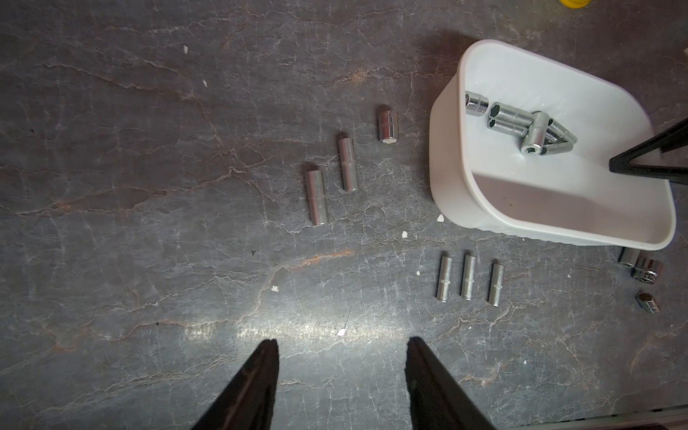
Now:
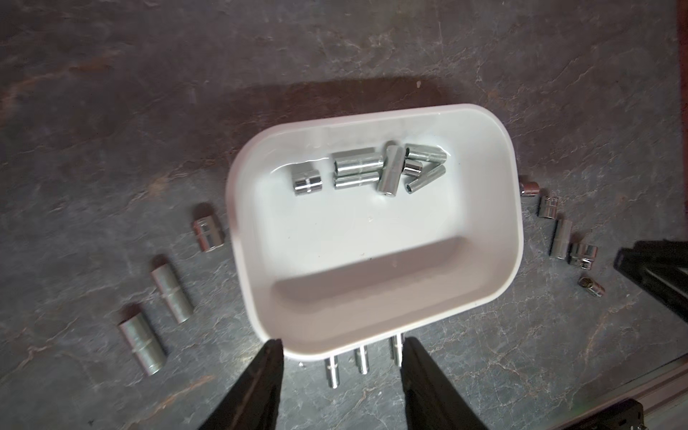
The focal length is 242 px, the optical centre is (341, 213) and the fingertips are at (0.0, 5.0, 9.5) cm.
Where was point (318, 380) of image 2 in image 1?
[427, 293]
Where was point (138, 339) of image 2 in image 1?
[319, 190]
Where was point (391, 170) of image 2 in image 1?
[541, 128]
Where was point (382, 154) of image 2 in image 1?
[531, 116]
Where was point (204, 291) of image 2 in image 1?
[366, 176]
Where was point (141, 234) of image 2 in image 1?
[335, 110]
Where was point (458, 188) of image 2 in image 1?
[577, 167]
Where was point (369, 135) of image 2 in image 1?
[526, 98]
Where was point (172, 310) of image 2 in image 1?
[347, 178]
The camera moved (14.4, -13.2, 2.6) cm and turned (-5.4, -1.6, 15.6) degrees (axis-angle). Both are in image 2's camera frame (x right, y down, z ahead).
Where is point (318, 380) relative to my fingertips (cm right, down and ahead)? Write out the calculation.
Match in image 1: (427, 293)
Lens distortion: small
Corrected for the turn = (427, 293) rotated by (5.4, 1.6, -15.6) degrees = (448, 243)
Shift in y = 243 - 380 = -137 px
Pixels from centre = 243 - 213 = 30 px
Depth = (focal length × move down - pixels from centre × move ahead) / shift = (242 × (-13.2) - 30 × 2.6) / (-137) = (-3194.4 - 78) / (-137) = -3272.4 / (-137) = 23.9 cm
Right of the camera ≈ -2.3 cm
Down from the camera ≈ 15.4 cm
Offset = (right, down, depth) - fingertips = (-2.3, 15.4, 23.9) - (0.0, 5.0, 9.5) = (-2.3, 10.4, 14.4) cm
Between the fingers? no
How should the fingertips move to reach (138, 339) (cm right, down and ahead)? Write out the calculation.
Match in image 1: (319, 190)
Lens distortion: small
Corrected for the turn = (319, 190) rotated by (5.4, 1.6, -15.6) degrees = (317, 173)
Shift in x = 317 - 138 = 179 px
Pixels from centre = 317 - 341 = -24 px
Depth = (focal length × move right - pixels from centre × move ahead) / shift = (242 × 14.4 - (-24) × 2.6) / 179 = (3484.8 - (-62.4)) / 179 = 3547.2 / 179 = 19.8 cm
Right of the camera ≈ -16.7 cm
Down from the camera ≈ 9.7 cm
Offset = (right, down, depth) - fingertips = (-16.7, 9.7, 19.8) - (0.0, 5.0, 9.5) = (-16.7, 4.7, 10.3) cm
Between the fingers? no
